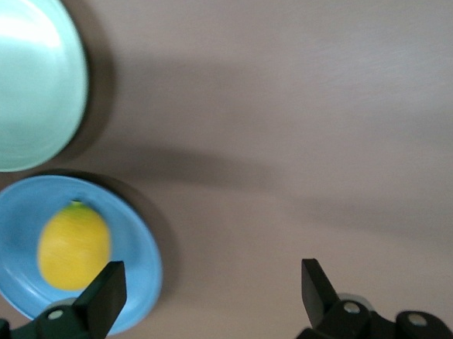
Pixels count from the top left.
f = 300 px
The approach-axis offset between the TCP and the mint-green plate near column 35, row 59 is 13.7 cm.
The blue plate near column 19, row 211 sits 26.8 cm from the gripper's fingertips.
The gap from the gripper tips to the lemon is around 17.6 cm.
